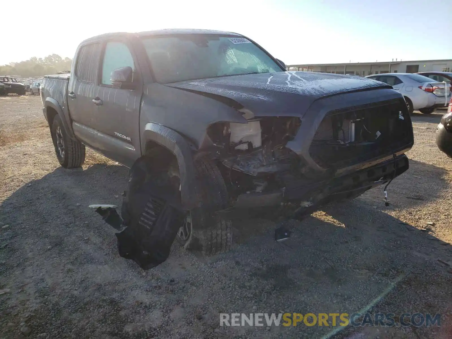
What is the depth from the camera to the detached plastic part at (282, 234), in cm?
281.6
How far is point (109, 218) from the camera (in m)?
3.475
